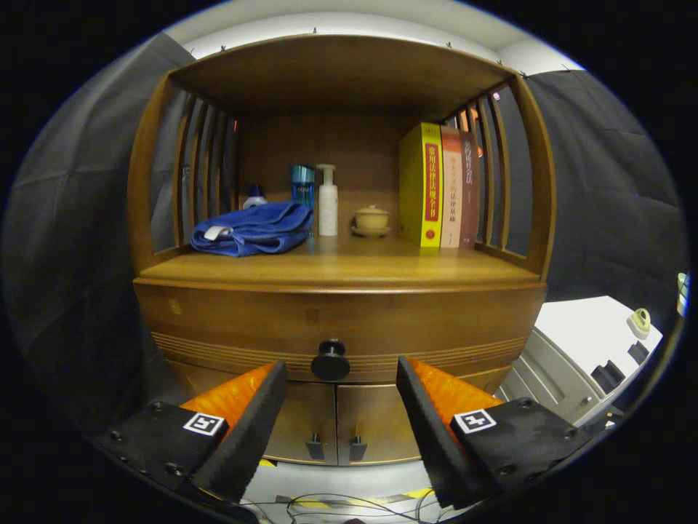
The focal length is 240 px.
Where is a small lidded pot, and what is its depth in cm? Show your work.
Location: (371, 219)
Edges: (352, 220), (388, 220)
Apparent size = 388 − 352 = 36 px
Real size ≈ 7.8 cm
Distance from the camera = focal length × real size ÷ apparent size = 240 × 7.8 ÷ 36 = 52.0 cm
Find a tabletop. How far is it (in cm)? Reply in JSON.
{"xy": [338, 269], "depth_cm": 27.5}
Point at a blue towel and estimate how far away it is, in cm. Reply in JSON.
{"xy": [254, 229], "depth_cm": 33.8}
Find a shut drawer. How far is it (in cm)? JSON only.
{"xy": [338, 324], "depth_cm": 24.8}
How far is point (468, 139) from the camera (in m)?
0.35
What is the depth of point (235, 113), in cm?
42.4
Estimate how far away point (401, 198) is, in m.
0.53
